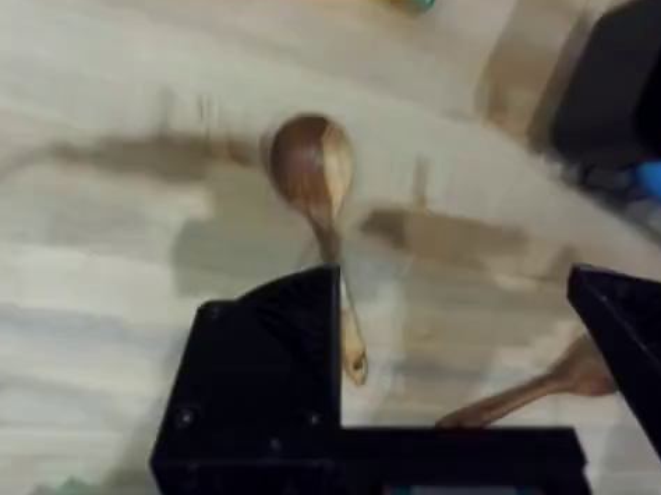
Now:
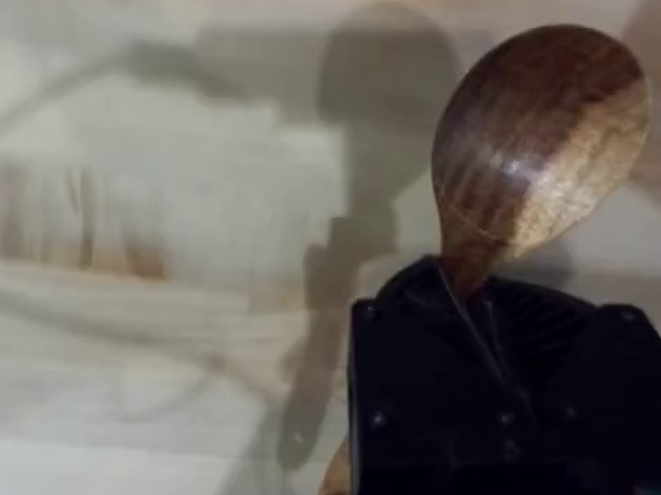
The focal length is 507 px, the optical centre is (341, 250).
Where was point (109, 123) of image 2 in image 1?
[223, 99]
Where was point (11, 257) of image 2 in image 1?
[160, 172]
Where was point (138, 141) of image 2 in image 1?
[238, 110]
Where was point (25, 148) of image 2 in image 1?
[176, 109]
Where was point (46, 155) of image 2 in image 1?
[187, 114]
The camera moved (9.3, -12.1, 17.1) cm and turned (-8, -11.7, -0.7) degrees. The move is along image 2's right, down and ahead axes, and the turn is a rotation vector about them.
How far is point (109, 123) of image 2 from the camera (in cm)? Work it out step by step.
Match in image 1: (223, 99)
Lens distortion: small
Corrected for the turn = (223, 99) rotated by (8, 11.7, 0.7) degrees = (328, 22)
Shift in x = 328 - 109 = 219 px
Pixels from centre = 328 - 341 = -13 px
Depth = (focal length * move right - pixels from centre * move ahead) / shift = (507 * 9.3 - (-13) * 17.1) / 219 = (4715.1 - (-222.3)) / 219 = 4937.4 / 219 = 22.5 cm
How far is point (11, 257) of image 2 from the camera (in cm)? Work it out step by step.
Match in image 1: (160, 172)
Lens distortion: small
Corrected for the turn = (160, 172) rotated by (8, 11.7, 0.7) degrees = (268, 102)
Shift in x = 268 - 11 = 257 px
Pixels from centre = 268 - 341 = -73 px
Depth = (focal length * move right - pixels from centre * move ahead) / shift = (507 * 9.3 - (-73) * 17.1) / 257 = (4715.1 - (-1248.3)) / 257 = 5963.4 / 257 = 23.2 cm
